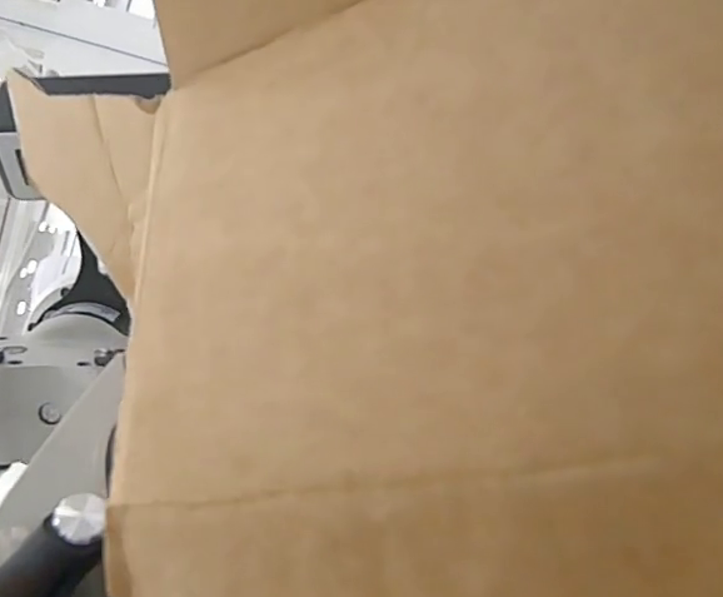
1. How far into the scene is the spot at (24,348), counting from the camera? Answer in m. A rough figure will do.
Roughly 0.20 m.
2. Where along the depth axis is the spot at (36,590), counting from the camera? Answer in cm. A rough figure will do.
Roughly 6 cm.
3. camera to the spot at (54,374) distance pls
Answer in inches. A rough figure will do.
Roughly 7 in.
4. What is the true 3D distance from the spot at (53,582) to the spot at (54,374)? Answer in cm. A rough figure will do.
Roughly 14 cm.
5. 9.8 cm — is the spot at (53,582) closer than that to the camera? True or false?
True.
